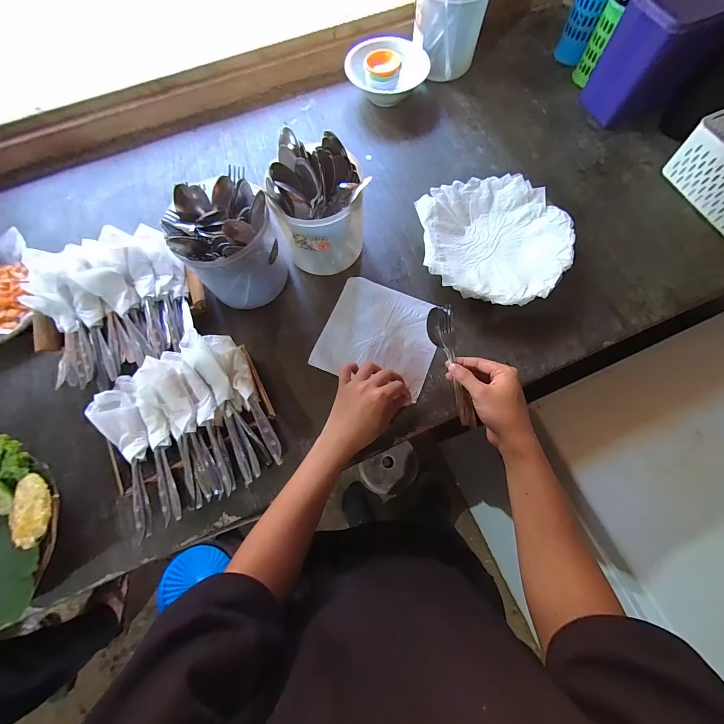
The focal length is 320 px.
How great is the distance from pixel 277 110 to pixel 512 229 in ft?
1.85

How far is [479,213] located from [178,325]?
1.783ft

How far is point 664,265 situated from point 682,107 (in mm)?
351

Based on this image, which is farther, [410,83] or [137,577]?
[137,577]

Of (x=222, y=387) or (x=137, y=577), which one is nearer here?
(x=222, y=387)

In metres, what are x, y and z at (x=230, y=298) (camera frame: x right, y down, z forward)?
(-0.213, -0.102, 0.513)

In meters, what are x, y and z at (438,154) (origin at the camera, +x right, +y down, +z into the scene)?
(0.154, -0.416, 0.635)

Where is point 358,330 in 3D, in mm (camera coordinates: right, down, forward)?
(-6, -51, 518)

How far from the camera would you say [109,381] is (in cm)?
46.0

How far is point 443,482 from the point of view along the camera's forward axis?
1366 millimetres

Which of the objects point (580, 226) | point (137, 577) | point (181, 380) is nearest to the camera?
point (181, 380)

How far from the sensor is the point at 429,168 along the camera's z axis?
0.63m

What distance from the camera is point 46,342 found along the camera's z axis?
484 millimetres

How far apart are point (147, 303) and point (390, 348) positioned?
0.38 metres

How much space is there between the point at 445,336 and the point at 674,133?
0.72m

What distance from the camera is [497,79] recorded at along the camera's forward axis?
2.298ft

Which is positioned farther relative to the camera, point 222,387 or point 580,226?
point 580,226

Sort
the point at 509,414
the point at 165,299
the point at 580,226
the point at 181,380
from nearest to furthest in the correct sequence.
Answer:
the point at 509,414 < the point at 181,380 < the point at 165,299 < the point at 580,226

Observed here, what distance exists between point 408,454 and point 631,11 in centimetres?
119.6

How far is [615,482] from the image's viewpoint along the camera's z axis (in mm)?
534

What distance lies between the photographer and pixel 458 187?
56.2 centimetres

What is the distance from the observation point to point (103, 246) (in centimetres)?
48.3

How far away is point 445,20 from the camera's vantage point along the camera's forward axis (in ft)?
2.13
